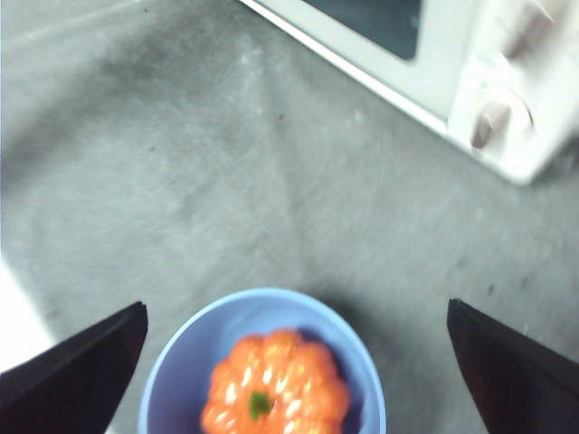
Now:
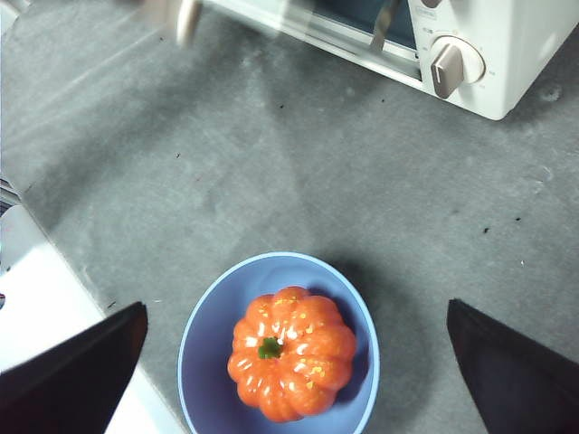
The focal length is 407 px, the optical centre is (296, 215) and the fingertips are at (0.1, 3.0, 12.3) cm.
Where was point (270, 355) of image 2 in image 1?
[259, 413]
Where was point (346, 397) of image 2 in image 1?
out of view
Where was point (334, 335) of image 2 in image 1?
[333, 394]
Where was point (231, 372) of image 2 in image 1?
[207, 426]
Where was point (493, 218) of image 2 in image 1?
[499, 277]
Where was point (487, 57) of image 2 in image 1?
[538, 119]
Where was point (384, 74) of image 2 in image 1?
[398, 107]
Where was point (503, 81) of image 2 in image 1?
[546, 147]
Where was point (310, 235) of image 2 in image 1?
[301, 266]
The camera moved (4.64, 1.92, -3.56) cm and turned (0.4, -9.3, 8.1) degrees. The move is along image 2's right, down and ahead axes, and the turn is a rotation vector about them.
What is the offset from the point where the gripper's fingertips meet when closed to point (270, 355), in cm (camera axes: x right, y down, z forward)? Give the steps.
Match in image 1: (259, 413)
Lens distortion: small
Without the rotation = (259, 413) rotated by (-0.4, 9.3, -8.1) degrees = (354, 416)
Disparity in x = 354 - 270 = 84 px
Pixels from centre = 354 - 296 = 58 px
Depth = (focal length * move right - pixels from centre * move ahead) / disparity = (407 * 4.64 - 58 * (-3.56)) / 84 = (1888.48 - (-206.48)) / 84 = 2094.96 / 84 = 24.9 cm
Right of the camera = (x - centre x) * depth / focal length = (270 - 296) * 24.9 / 407 = -1.6 cm
Down from the camera = (y - centre y) * depth / focal length = (355 - 215) * 24.9 / 407 = 8.6 cm
Offset = (right, down, depth) - fingertips = (-1.6, 8.6, 24.9) - (0.1, 3.0, 12.3) = (-1.7, 5.6, 12.6) cm
If I closed now, would that point be between the fingertips? no
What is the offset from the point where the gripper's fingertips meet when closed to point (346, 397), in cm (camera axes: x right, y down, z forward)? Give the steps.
Match in image 1: out of view, so can't triangulate
Depth by eye ≈ 26.1 cm
Right of the camera = (x - centre x) * depth / focal length = (346 - 296) * 26.1 / 407 = 3.2 cm
Down from the camera = (y - centre y) * depth / focal length = (397 - 215) * 26.1 / 407 = 11.7 cm
Offset = (right, down, depth) - fingertips = (3.2, 11.7, 26.1) - (0.1, 3.0, 12.3) = (3.1, 8.7, 13.8) cm
If I closed now, would that point be between the fingertips? no
